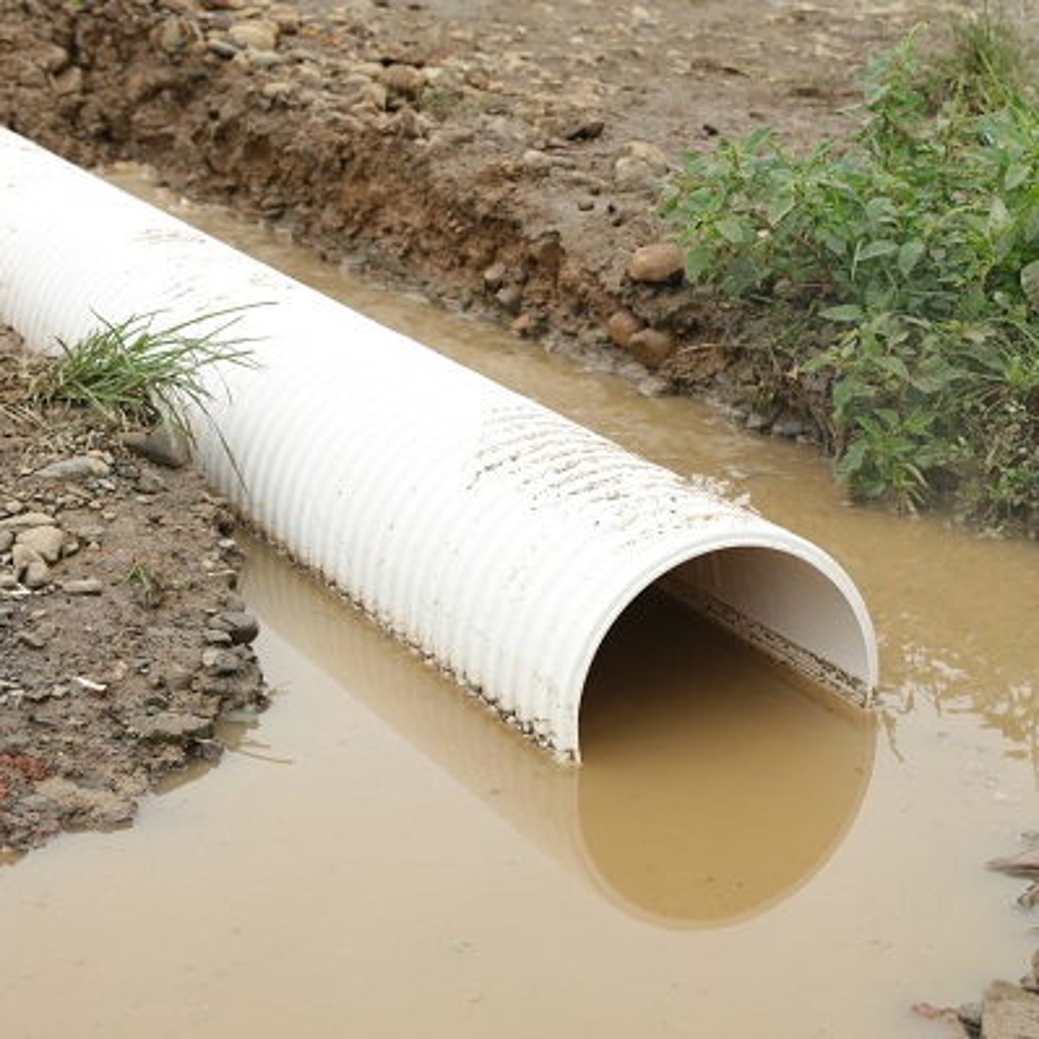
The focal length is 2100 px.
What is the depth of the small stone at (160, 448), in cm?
572.7
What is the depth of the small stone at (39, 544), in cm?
512.1
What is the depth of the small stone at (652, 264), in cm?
677.3
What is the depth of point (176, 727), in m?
4.68
